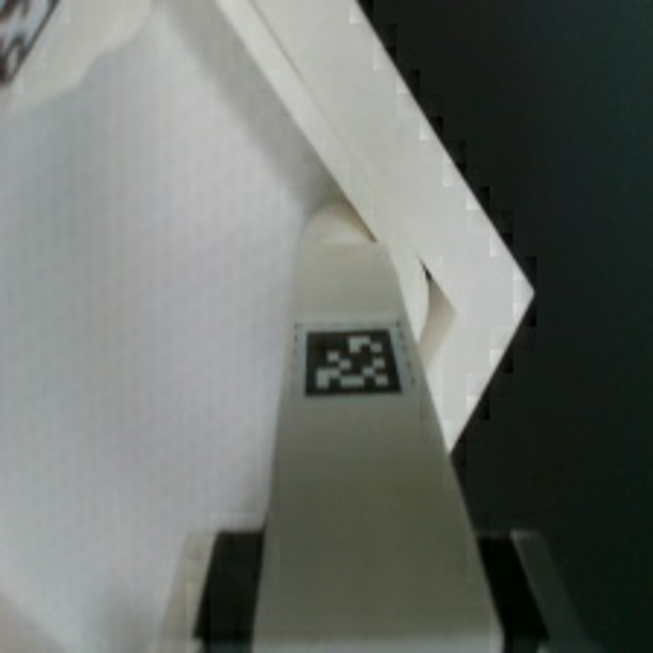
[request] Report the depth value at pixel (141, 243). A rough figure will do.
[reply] about 0.18 metres
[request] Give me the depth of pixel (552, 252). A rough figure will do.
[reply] about 0.19 metres
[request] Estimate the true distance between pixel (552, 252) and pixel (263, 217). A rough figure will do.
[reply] about 0.12 metres
